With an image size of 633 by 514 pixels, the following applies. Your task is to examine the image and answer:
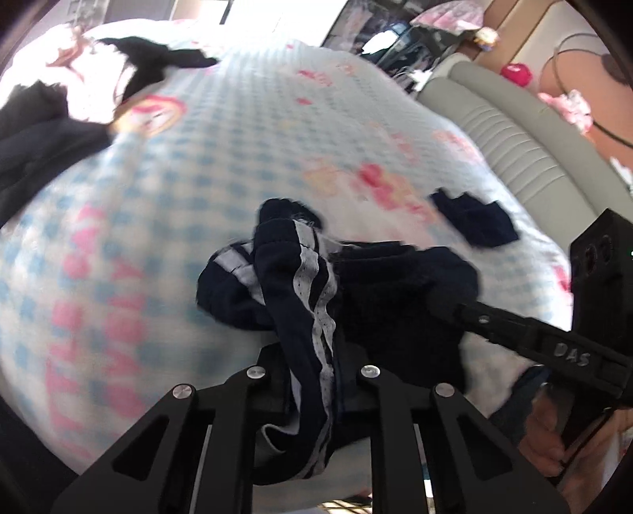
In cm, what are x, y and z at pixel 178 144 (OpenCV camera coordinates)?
(-13.4, -11.9, 19.8)

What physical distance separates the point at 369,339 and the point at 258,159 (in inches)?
7.81

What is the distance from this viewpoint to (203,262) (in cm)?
14.5

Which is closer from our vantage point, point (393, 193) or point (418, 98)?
point (393, 193)

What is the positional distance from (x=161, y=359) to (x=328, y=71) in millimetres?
968

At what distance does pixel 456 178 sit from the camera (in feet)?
1.635

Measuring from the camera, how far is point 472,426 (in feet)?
0.155

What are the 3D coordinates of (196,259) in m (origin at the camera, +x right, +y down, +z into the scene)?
(-0.073, -0.002, 0.144)

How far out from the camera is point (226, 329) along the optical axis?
129mm

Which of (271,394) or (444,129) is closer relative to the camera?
(271,394)

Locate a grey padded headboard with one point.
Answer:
[526, 146]

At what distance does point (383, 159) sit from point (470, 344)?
1.065 feet

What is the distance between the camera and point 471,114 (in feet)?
2.614

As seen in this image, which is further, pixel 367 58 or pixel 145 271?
pixel 367 58

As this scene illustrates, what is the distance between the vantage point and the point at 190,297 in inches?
5.09

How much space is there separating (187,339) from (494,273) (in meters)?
0.408

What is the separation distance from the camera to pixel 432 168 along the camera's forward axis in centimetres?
49.9

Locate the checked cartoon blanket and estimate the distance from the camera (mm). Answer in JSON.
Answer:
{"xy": [245, 131], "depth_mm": 260}

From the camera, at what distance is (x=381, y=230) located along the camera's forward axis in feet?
0.807

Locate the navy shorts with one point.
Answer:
(380, 293)
